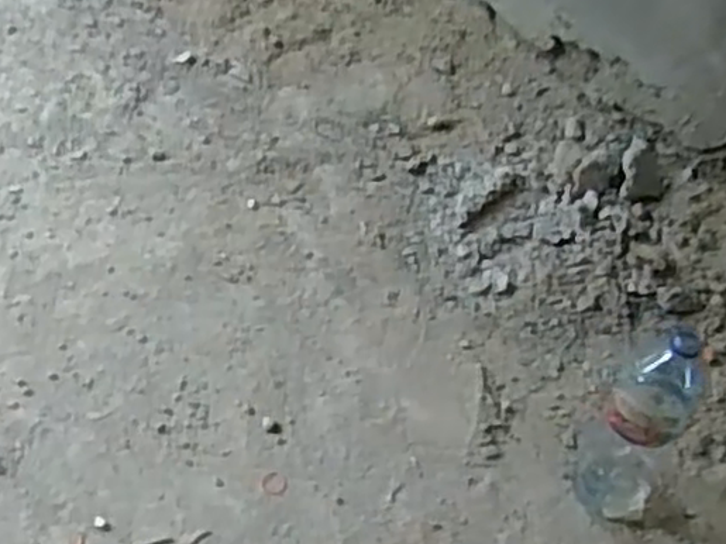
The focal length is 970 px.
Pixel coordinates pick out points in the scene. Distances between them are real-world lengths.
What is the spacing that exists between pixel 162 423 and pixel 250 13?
79.2cm

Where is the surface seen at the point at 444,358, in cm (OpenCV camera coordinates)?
(11.1, 11.8, 132.3)

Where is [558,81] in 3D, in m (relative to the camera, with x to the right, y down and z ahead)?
(0.318, -0.310, 1.586)

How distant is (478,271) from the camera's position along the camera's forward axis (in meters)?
1.410

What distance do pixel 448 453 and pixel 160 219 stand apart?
22.00 inches

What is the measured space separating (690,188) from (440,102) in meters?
0.422

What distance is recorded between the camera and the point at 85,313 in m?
1.329

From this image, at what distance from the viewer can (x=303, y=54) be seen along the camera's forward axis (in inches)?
65.49

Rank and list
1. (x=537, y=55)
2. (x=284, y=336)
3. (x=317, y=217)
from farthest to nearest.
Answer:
(x=537, y=55), (x=317, y=217), (x=284, y=336)

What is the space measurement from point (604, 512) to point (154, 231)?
0.739m

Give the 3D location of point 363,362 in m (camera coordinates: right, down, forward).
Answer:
(0.000, 0.123, 1.313)

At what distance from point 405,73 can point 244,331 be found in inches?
22.82

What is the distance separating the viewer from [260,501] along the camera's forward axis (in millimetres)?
1194

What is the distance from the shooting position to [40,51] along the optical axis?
1621 mm

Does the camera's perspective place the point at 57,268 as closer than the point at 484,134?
Yes

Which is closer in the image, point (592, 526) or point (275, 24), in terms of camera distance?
point (592, 526)

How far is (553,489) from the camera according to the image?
47.87 inches

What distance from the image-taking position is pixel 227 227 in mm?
1436

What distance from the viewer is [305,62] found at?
165.7cm

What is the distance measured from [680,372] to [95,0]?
120.7cm

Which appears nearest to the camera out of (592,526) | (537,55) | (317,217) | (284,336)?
(592,526)

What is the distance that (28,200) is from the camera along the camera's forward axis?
143.6cm

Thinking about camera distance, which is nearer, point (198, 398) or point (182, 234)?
point (198, 398)
